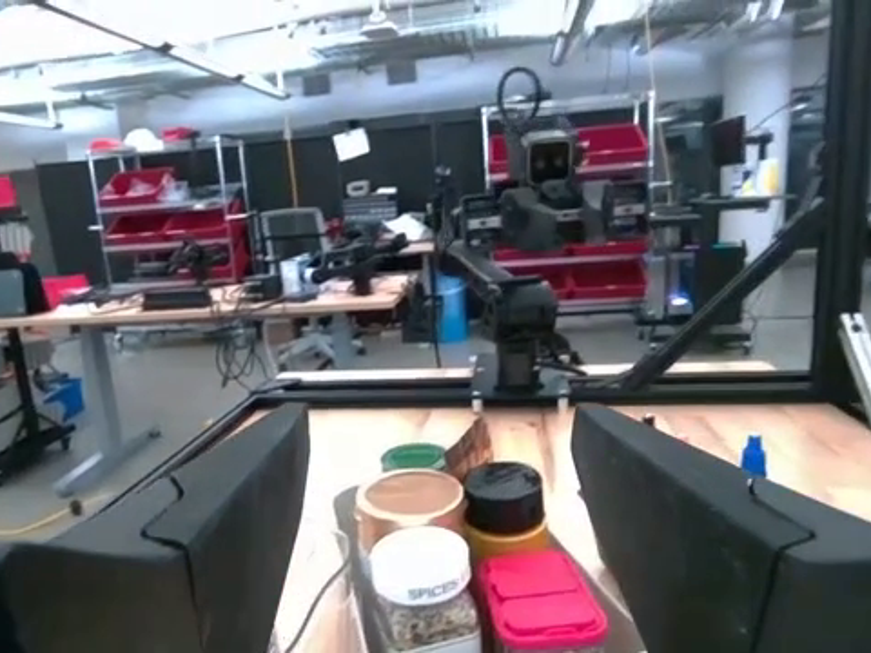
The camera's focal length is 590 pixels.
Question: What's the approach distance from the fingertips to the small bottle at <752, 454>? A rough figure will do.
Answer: about 20 cm

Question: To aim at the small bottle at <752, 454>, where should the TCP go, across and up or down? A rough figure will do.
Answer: right: 20 cm, down: 13 cm

